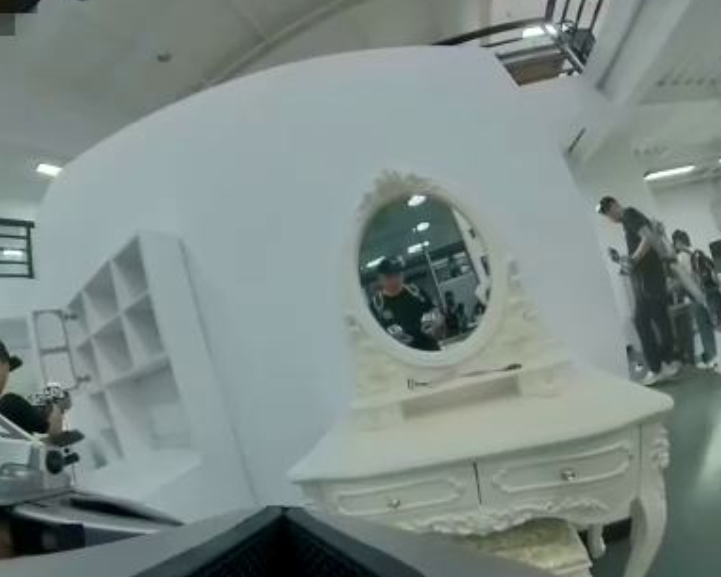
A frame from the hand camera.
Estimate the real-world distance between the surface at [495, 310] and the stool at [533, 544]. Answer in a sentence. The vector from the surface at [495, 310] to the stool at [533, 544] has a length of 701 mm.
is the camera less than 700 mm away from the surface at [469, 400] No
Depth estimate for the stool at [533, 544], please. Answer in a sentence. In camera coordinates, the stool at [533, 544] has a depth of 535 mm.
Depth of the surface at [391, 104] from the viewer? Tell me briefly. The camera depth at the surface at [391, 104] is 1107 mm.
I'd like the distance from the camera to the surface at [419, 568]. Answer in a sentence. In this image, the depth of the surface at [419, 568] is roughly 53 mm.
Where along the depth axis is the surface at [91, 280], counting from the camera? Tell me briefly. The surface at [91, 280] is at a depth of 1176 mm.
depth of the surface at [250, 198]
Answer in a sentence. The camera is separated from the surface at [250, 198] by 1211 mm.
